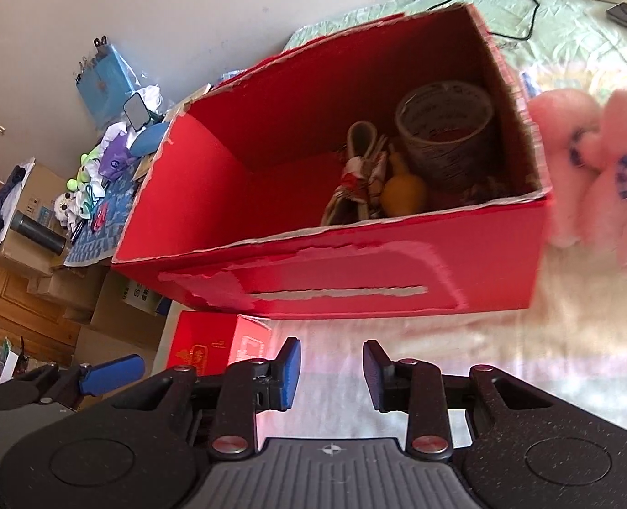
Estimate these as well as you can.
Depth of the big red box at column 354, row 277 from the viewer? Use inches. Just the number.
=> 7.3
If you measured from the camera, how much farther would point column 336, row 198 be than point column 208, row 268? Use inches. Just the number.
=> 2.8
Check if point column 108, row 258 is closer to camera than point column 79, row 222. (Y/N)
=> Y
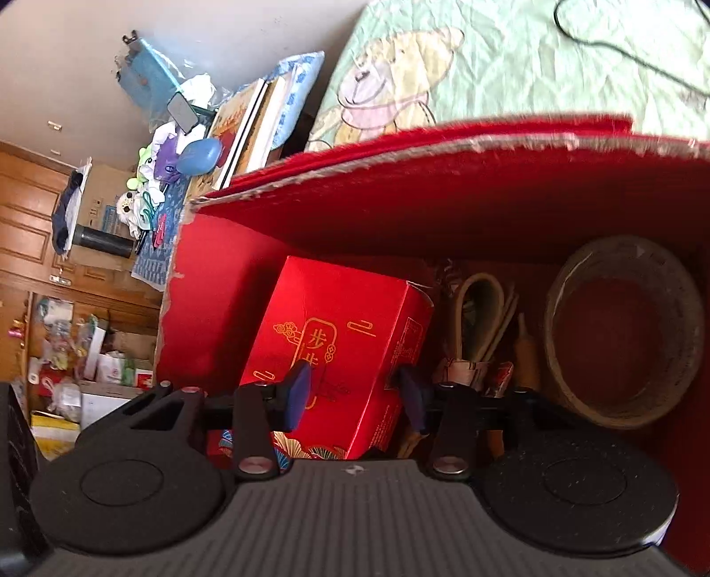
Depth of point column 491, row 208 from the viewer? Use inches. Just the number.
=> 5.1
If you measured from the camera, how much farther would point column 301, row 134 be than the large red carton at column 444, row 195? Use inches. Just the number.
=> 13.8
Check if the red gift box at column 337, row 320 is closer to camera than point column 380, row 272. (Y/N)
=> Y
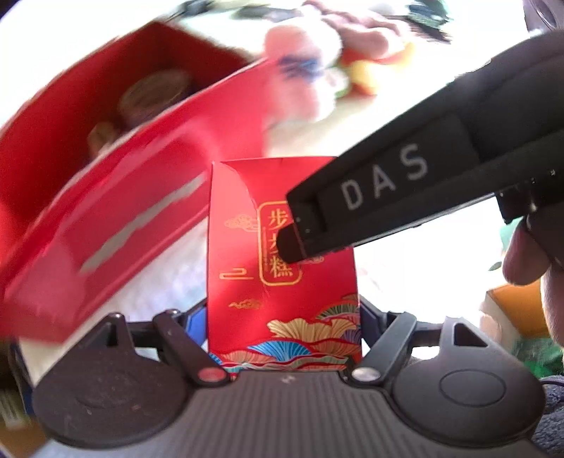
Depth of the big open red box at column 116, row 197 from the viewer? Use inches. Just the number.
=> 5.4
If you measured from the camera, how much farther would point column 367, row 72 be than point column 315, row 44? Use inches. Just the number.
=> 2.5
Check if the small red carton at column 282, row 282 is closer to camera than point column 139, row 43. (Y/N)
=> Y
